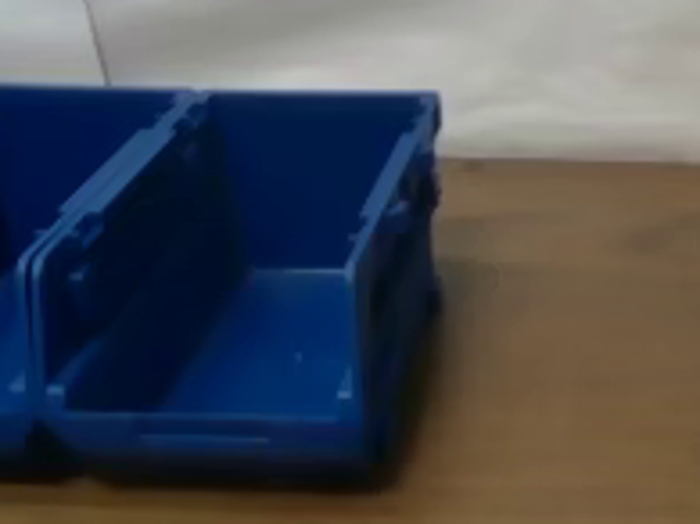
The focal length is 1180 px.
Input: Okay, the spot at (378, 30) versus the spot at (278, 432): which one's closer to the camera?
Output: The spot at (278, 432).
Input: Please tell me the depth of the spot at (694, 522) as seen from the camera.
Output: Roughly 35.3cm.
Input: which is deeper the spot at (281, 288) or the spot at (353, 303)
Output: The spot at (281, 288).
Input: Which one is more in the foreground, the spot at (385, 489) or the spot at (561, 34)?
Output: The spot at (385, 489).
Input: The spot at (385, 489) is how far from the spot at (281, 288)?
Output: Roughly 13.9cm.
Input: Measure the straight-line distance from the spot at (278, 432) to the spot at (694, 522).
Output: Roughly 13.1cm.
